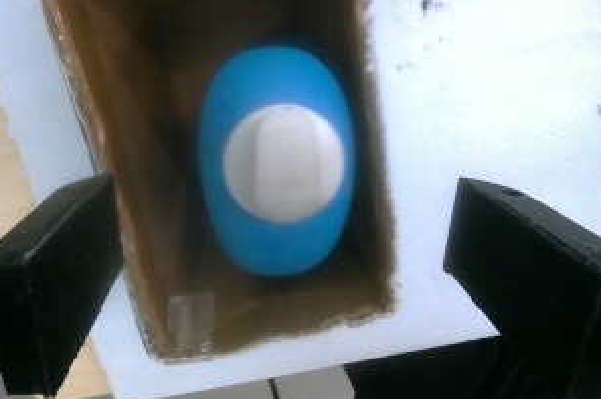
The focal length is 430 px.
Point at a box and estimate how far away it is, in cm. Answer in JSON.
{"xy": [163, 34], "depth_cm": 29.2}
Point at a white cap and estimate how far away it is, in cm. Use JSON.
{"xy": [283, 155], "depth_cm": 11.9}
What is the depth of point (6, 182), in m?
0.343
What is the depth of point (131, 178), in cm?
17.1
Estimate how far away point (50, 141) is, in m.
0.322
